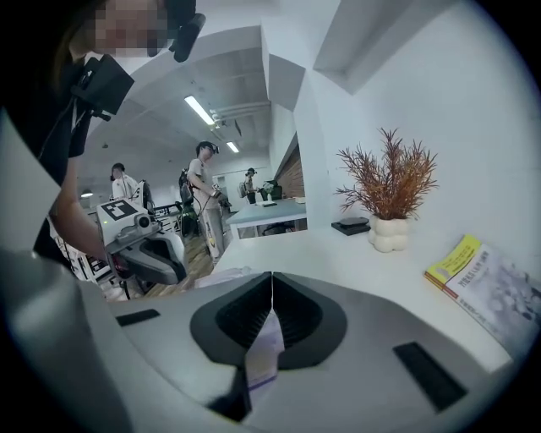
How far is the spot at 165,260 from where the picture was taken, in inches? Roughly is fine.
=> 5 in
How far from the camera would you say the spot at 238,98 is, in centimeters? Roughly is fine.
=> 221 cm
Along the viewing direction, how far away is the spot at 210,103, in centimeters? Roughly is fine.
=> 219 cm
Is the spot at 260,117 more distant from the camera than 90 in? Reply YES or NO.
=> YES
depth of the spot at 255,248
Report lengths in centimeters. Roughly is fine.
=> 40 cm
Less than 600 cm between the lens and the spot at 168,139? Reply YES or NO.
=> YES
